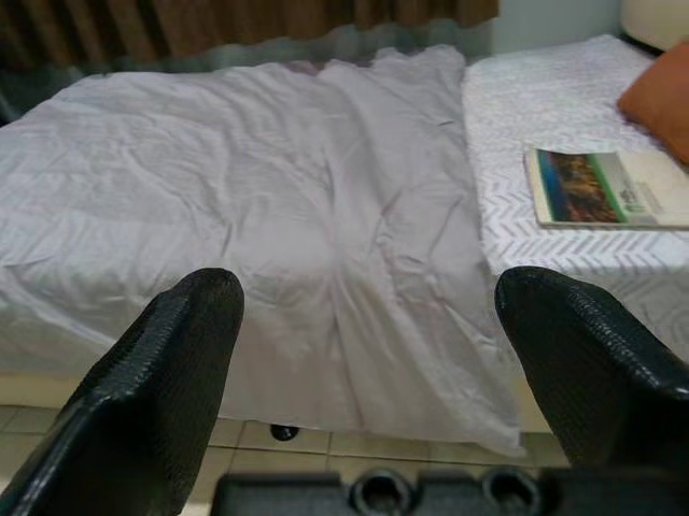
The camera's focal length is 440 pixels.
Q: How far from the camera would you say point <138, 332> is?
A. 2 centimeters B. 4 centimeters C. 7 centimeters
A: C. 7 centimeters
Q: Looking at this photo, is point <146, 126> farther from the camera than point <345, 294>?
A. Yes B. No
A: A. Yes
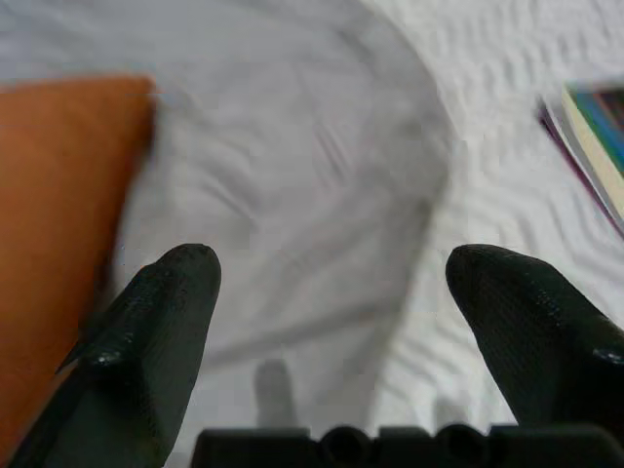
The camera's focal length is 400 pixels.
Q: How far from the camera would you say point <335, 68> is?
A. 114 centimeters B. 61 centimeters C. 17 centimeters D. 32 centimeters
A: D. 32 centimeters
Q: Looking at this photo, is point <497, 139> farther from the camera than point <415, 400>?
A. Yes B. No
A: A. Yes
